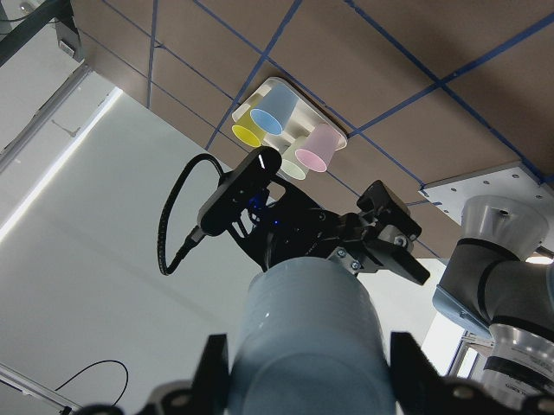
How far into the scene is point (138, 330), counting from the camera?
2.3 metres
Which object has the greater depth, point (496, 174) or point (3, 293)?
point (3, 293)
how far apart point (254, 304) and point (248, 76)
0.7 metres
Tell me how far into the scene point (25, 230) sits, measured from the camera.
2.2 metres
